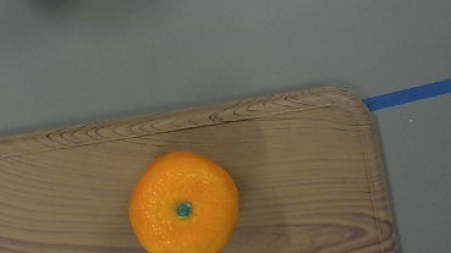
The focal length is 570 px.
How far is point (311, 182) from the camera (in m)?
0.40
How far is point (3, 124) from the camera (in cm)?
40.4
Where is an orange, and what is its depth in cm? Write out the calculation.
Position in the image: (185, 196)
Edge pixels: (135, 184), (232, 232)
Size in pixels = sqrt((232 - 135)^2 + (232 - 184)^2) = 108 px
Real size: about 6.7 cm
Depth = focal length * real size / size in pixels = 570 * 6.7 / 108 = 35.4 cm
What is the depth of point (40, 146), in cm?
39.5
